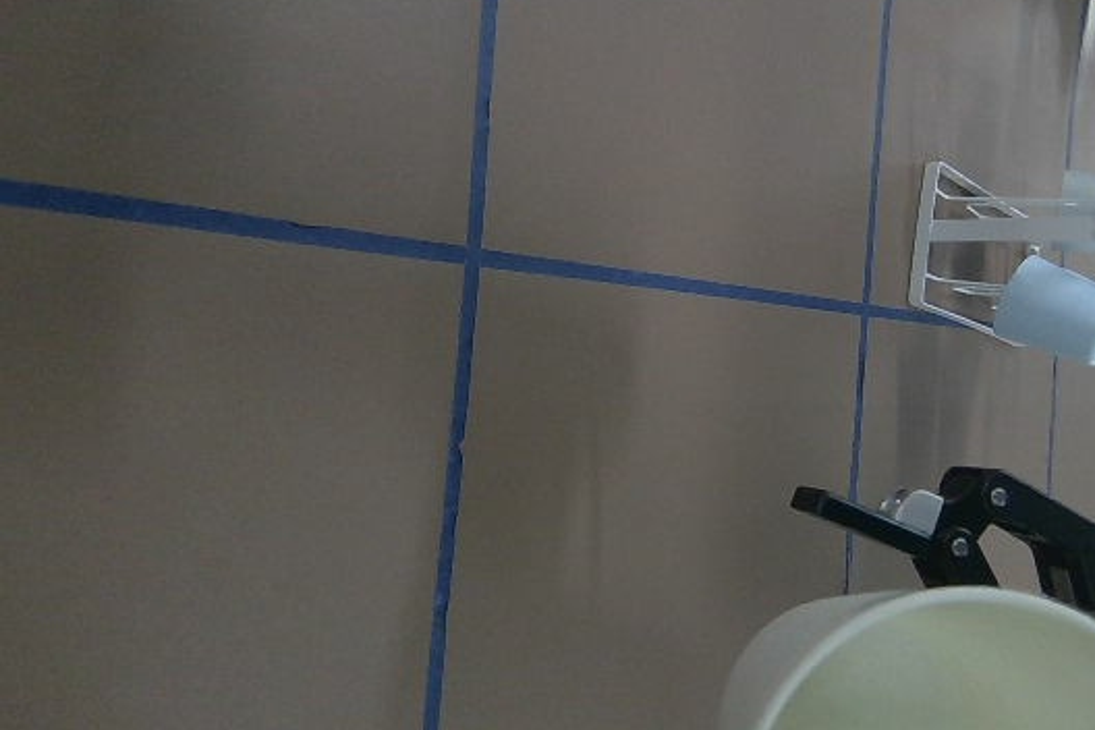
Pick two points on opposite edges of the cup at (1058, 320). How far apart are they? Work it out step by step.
Actual size ≈ 7.1 cm
Edges: (1046, 350), (1078, 273)
Size in the image = √((1078 - 1046)² + (350 - 273)²) = 83 px
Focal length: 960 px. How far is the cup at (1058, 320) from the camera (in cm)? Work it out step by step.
Depth = focal length × actual size / size in the image = 960 × 7.1 / 83 = 82.1 cm
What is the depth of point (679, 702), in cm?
65.3
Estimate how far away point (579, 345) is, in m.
0.581
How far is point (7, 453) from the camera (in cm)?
37.2
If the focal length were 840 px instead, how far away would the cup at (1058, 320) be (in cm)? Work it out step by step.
Depth = focal length × actual size / size in the image = 840 × 7.1 / 83 = 71.9 cm
